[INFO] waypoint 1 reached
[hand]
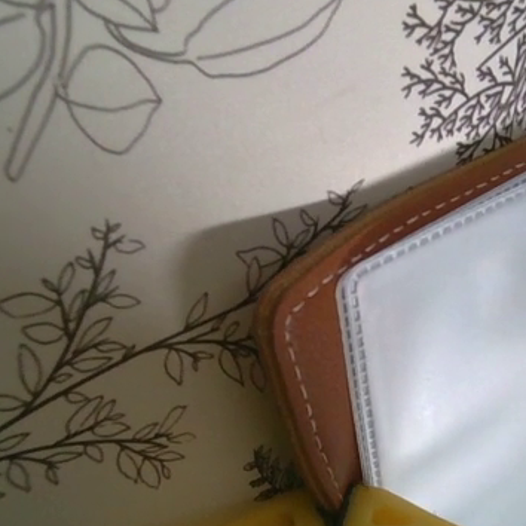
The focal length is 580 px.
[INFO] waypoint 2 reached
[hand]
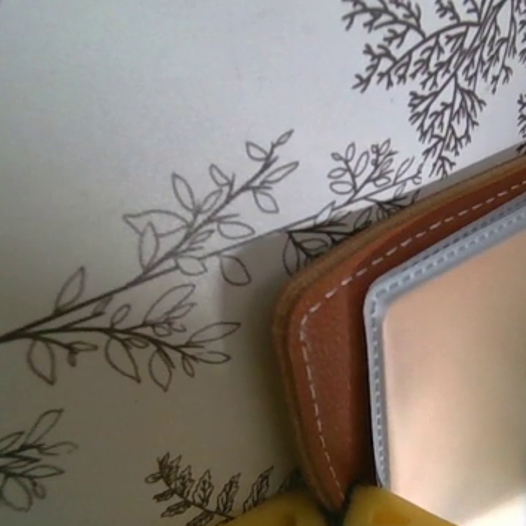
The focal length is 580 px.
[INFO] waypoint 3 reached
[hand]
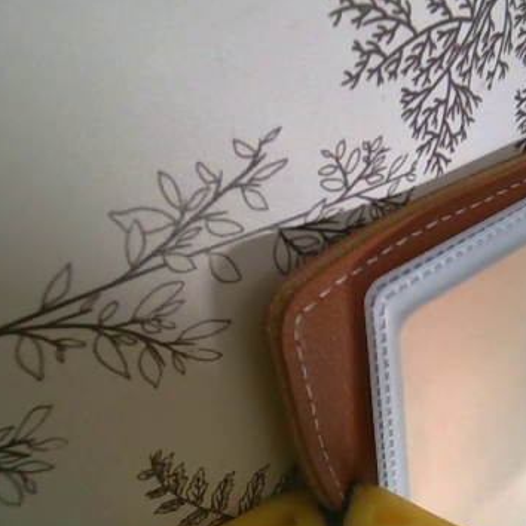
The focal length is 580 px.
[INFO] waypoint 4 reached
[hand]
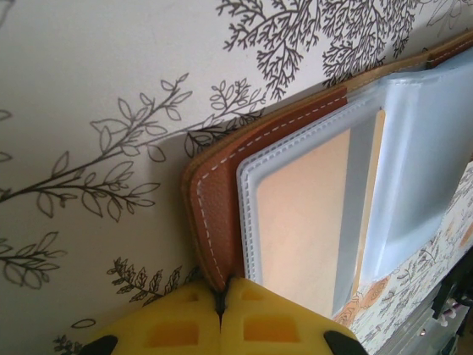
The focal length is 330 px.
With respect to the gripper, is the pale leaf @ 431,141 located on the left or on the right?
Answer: right
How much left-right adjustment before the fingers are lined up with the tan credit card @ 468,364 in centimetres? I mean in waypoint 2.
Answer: right 2.1
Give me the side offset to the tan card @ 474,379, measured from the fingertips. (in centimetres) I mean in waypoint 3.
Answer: right 2.2
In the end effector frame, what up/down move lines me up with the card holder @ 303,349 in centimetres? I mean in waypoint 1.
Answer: up 3.6
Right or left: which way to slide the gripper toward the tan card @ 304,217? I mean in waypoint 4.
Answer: right
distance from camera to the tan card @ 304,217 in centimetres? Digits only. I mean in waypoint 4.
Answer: 9.3
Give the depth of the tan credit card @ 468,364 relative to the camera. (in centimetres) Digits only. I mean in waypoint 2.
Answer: 9.0
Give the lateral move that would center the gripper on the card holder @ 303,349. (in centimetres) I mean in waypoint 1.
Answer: left 0.4
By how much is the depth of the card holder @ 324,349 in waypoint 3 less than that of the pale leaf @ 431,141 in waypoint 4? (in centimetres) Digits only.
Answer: 5.3
